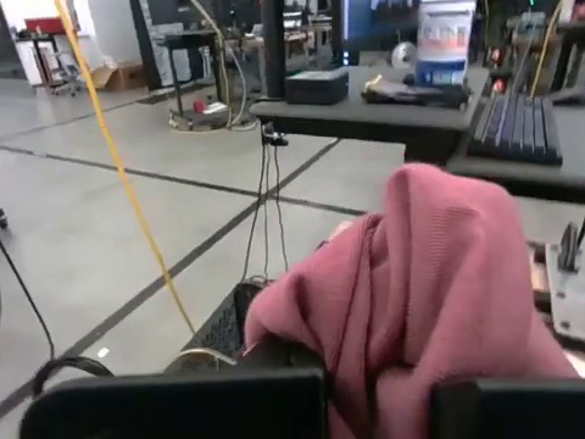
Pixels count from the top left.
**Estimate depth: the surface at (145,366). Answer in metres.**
About 1.512 m.

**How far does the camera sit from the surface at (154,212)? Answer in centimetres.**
About 266.8 cm.

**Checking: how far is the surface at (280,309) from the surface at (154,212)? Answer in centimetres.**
About 275.6 cm.

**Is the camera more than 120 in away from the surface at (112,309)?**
No.

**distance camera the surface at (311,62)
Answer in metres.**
About 0.855 m.

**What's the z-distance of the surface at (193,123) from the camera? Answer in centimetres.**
About 429.8 cm.

